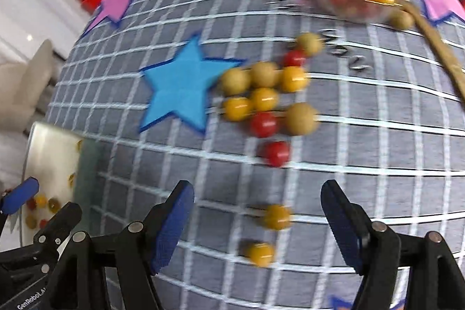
The gripper's maximum opening is 4 cm. Is the yellow fruit at (x=237, y=108) too wide to go between the fingers? (Y/N) N
Please state how far the yellow fruit at (x=237, y=108) has to travel left/right, up/down and forward/back, in directions relative to the camera, to get to the light-blue star at (x=179, y=81). 6.9 cm left / 3.5 cm up / 4.0 cm forward
